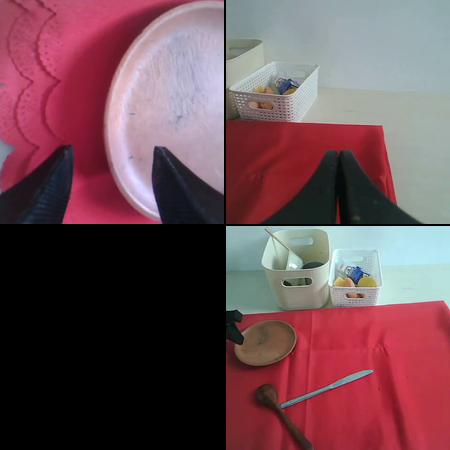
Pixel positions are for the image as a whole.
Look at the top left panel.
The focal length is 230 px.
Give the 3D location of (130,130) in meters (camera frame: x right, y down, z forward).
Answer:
(0.012, 0.012, 0.145)

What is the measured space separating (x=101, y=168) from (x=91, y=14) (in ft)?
0.302

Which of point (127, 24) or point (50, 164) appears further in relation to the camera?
point (127, 24)

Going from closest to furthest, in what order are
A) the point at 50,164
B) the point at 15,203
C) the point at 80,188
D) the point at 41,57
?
1. the point at 15,203
2. the point at 50,164
3. the point at 41,57
4. the point at 80,188

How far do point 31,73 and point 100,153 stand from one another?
0.063 m

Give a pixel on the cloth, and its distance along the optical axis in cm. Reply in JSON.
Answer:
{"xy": [76, 60], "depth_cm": 12.8}

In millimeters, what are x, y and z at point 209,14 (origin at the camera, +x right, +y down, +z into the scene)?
(60, -60, 140)

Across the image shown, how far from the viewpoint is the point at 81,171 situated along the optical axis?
144 millimetres

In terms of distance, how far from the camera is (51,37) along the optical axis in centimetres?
11.9

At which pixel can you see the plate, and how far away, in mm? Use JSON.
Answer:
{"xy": [188, 93], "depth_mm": 156}

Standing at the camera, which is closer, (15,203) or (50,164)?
(15,203)

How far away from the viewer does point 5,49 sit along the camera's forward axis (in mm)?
115

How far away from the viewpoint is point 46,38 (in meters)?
0.118

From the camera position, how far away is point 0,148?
0.430ft

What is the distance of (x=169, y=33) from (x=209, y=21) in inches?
1.15

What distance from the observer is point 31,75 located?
123 millimetres

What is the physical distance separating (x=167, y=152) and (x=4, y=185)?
9.2 cm

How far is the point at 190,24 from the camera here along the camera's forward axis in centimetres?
14.1

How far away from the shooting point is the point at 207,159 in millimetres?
173
